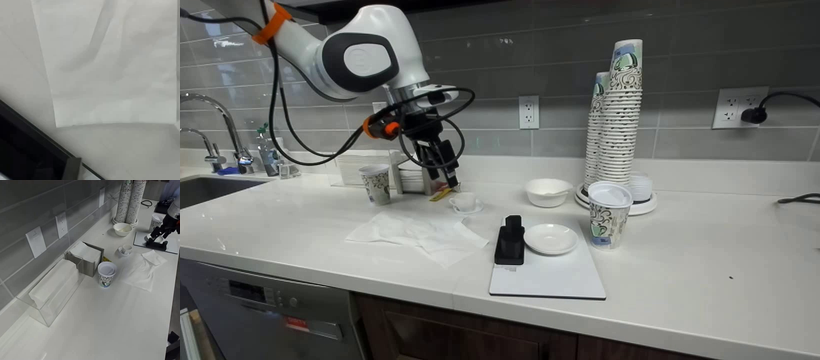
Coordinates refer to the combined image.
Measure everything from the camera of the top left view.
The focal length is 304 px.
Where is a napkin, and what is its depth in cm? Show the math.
Pixel: (114, 57)
Endpoints: (43, 57), (176, 52)
Size in pixels = sqrt((176 - 43)^2 + (57 - 52)^2) = 133 px
Real size ≈ 12.1 cm
Depth = focal length * real size / size in pixels = 304 * 12.1 / 133 = 27.7 cm
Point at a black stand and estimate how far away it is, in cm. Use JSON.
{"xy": [6, 148], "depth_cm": 31.4}
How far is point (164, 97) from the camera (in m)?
0.296
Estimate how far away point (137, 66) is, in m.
0.281
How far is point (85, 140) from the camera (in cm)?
33.1
